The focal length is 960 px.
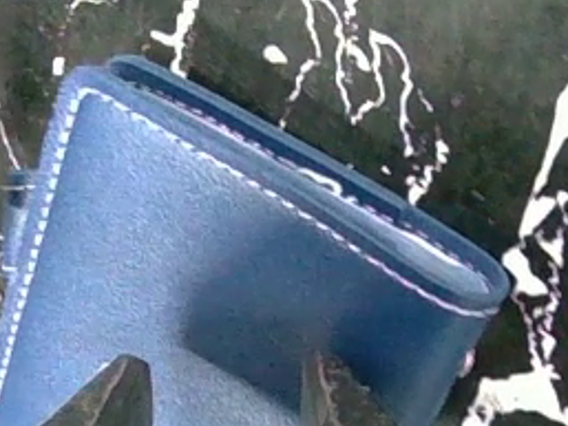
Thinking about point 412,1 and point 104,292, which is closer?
point 412,1

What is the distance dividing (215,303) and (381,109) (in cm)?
4.0

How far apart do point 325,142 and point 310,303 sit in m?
0.03

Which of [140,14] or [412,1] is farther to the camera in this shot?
[140,14]

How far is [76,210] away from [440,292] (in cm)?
6.2

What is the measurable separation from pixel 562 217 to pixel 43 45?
10.3 cm

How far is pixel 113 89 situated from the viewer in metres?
0.15

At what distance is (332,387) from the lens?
0.410 feet

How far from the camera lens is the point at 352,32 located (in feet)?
0.48

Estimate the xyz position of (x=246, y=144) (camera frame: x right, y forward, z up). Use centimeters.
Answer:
(-0.6, 14.9, 1.0)

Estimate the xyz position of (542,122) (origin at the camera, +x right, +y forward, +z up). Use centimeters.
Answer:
(3.6, 13.3, 1.2)

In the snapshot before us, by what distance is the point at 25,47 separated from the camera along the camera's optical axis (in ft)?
0.61

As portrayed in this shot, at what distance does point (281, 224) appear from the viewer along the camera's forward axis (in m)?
0.14

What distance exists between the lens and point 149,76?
0.15 m

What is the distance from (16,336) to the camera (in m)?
0.17

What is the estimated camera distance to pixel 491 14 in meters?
0.13

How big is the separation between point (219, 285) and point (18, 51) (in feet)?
0.23

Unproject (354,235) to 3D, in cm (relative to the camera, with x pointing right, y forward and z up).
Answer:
(1.0, 13.9, -0.3)

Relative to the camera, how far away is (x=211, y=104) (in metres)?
0.15

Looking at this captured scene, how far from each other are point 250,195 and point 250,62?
0.085ft
